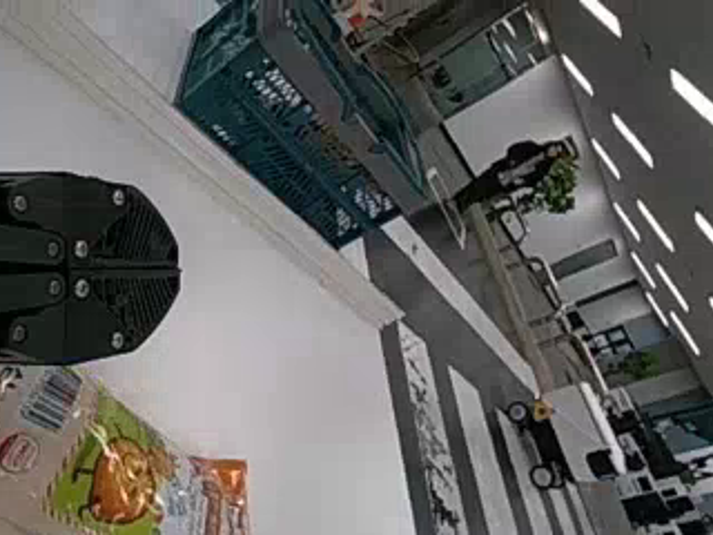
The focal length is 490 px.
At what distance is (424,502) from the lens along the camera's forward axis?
2.292 meters

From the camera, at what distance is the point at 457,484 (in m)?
2.716

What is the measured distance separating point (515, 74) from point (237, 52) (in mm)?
10158

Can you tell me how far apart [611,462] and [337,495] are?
416.1cm

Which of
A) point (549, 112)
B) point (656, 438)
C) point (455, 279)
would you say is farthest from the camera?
point (549, 112)

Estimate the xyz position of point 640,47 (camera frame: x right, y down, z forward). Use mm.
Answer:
(3297, -2563, 5786)

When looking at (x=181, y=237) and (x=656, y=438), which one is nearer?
(x=181, y=237)

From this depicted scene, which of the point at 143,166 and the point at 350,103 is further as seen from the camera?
the point at 350,103

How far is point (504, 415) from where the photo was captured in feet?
14.036

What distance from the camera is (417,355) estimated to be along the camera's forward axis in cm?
307.8

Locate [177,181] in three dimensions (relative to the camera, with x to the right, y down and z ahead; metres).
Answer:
(-0.175, -0.084, 0.460)

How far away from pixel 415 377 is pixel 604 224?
11.257m

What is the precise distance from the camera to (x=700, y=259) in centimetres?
745.2

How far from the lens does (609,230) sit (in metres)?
12.633

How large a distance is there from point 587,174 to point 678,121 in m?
5.451

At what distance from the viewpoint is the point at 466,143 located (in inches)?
416.07

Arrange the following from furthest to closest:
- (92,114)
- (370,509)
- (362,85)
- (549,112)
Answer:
(549,112) > (362,85) > (370,509) > (92,114)

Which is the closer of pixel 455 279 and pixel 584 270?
pixel 455 279

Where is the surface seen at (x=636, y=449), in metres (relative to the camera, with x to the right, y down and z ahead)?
(4.463, 2.915, 7.988)

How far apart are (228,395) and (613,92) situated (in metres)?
8.599

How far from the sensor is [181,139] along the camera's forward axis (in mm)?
454

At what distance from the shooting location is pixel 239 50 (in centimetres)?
47.4

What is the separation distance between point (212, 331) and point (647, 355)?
15.939 m
